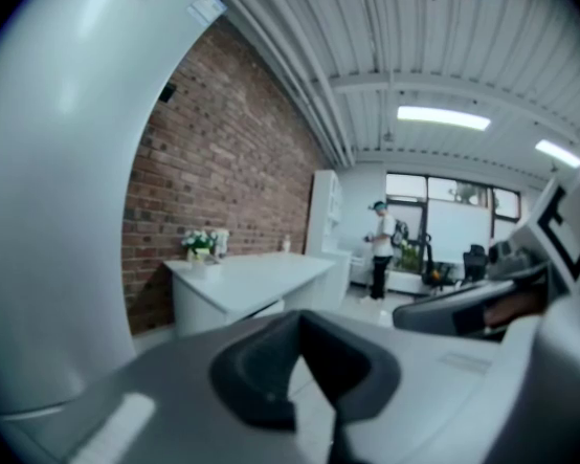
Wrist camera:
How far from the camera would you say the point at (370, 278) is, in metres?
Roughly 2.768 metres from the viewpoint.

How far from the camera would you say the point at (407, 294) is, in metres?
Roughly 2.481 metres from the viewpoint.

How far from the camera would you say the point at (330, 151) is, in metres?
Roughly 2.633 metres from the viewpoint.

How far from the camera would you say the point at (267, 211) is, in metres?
Roughly 1.432 metres from the viewpoint.

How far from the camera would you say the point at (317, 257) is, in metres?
Roughly 2.096 metres from the viewpoint.

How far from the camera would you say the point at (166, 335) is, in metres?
Roughly 0.666 metres from the viewpoint.

